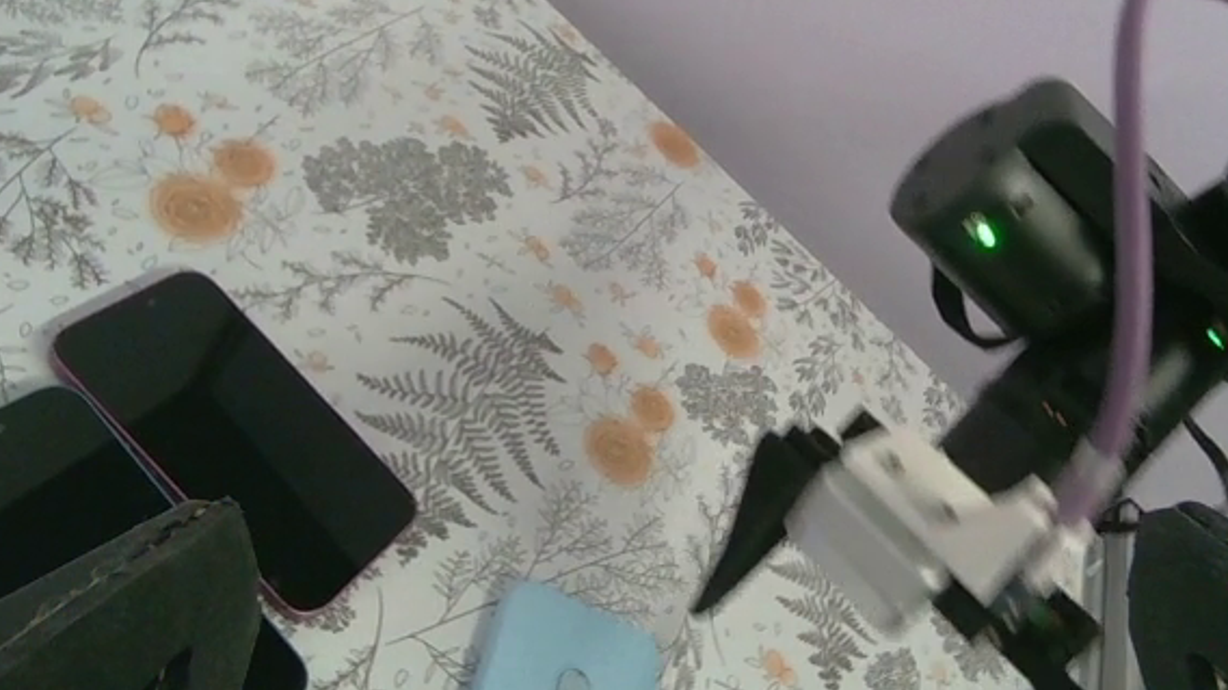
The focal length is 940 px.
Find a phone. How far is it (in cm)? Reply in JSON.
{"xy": [243, 435], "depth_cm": 37.0}
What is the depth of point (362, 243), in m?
0.480
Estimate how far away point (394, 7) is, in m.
0.623
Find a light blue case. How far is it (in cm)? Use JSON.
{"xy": [567, 673], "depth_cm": 38.3}
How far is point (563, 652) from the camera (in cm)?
38.7
